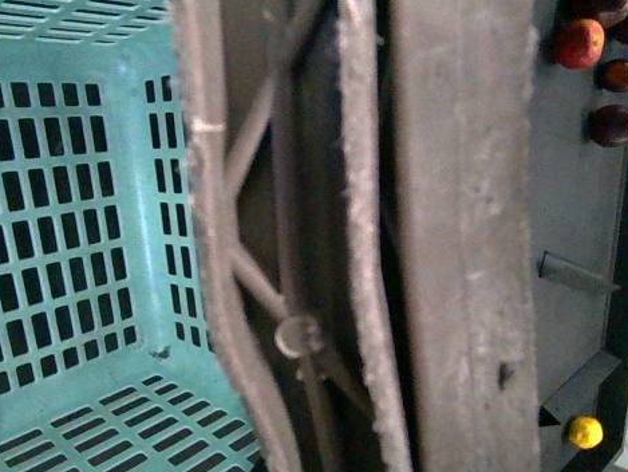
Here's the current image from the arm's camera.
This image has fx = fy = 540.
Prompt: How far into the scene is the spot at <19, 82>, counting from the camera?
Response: 26.9 cm

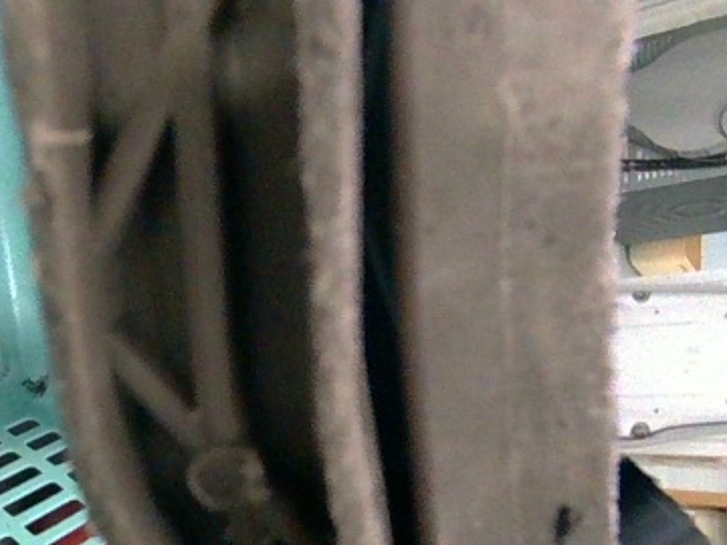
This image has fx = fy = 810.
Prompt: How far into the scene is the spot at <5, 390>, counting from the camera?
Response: 34.0 cm

